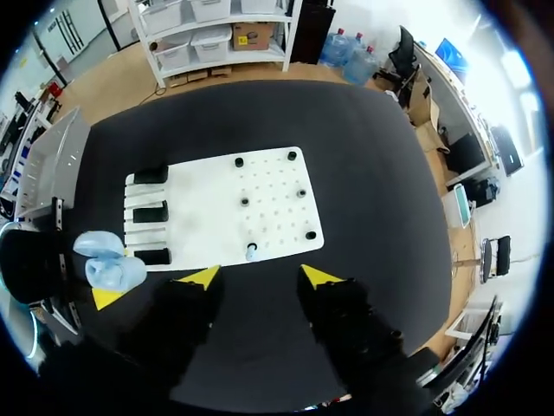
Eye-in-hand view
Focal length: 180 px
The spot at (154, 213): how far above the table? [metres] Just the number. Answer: 0.028
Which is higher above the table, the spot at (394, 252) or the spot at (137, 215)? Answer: spot at (137, 215)
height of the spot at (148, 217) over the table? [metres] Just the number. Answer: 0.027
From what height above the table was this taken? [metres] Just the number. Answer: 0.249
